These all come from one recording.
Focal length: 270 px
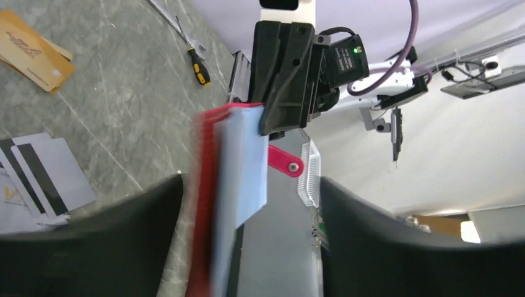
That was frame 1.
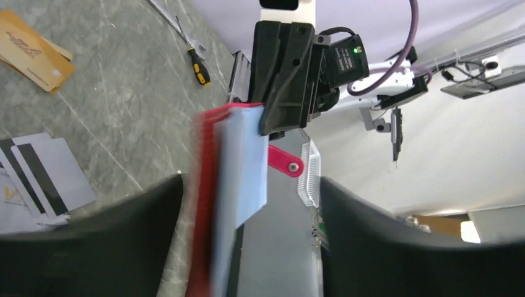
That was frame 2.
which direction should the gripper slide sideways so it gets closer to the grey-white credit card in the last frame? Left
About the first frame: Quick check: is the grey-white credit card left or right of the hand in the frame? Left
